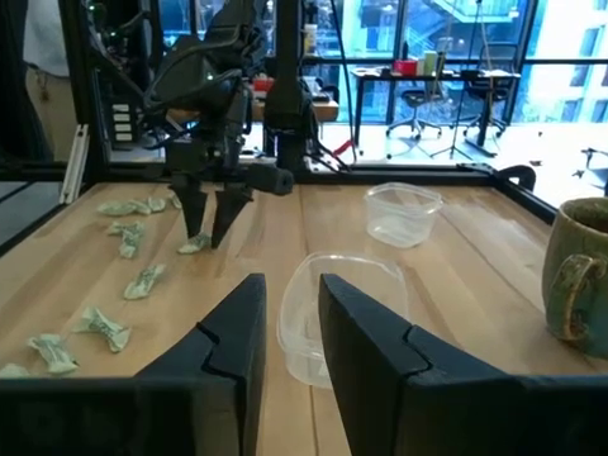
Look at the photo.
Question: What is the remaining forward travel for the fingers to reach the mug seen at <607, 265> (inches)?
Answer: The mug seen at <607, 265>: 6.6 in.

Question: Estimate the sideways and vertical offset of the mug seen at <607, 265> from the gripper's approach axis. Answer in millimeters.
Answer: Move 235 mm to the right and 72 mm down.

